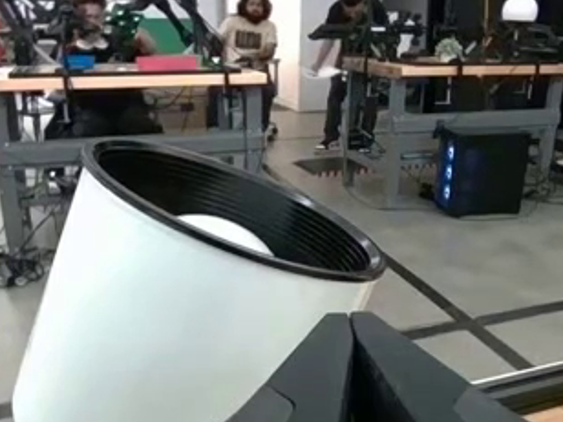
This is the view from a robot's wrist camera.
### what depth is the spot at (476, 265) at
278.6 centimetres

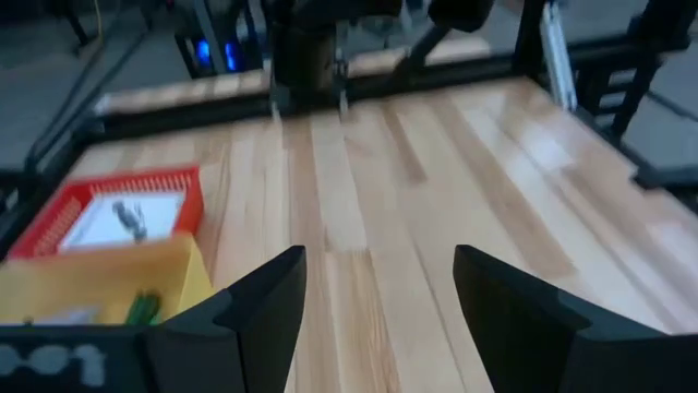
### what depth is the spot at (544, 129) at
47.2 centimetres

